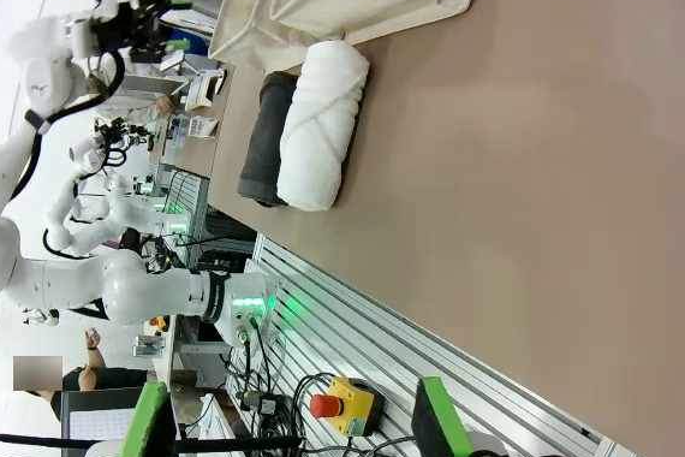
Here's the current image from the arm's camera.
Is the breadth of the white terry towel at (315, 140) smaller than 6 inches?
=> yes
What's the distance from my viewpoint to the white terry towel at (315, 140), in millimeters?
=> The depth is 510 millimeters.
